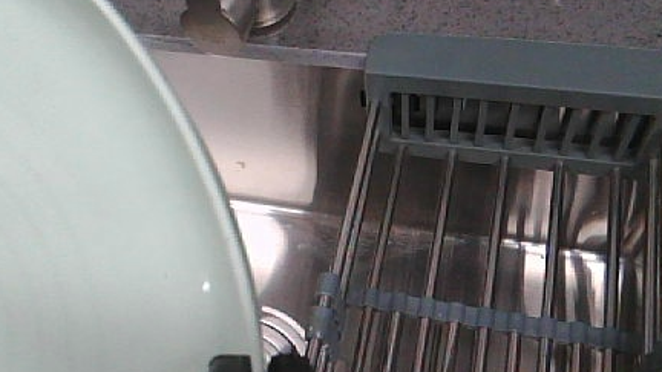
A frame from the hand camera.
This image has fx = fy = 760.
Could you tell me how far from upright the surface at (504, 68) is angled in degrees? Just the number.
88
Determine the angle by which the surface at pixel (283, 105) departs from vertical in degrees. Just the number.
1
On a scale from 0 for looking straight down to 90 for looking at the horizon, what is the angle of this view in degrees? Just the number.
33
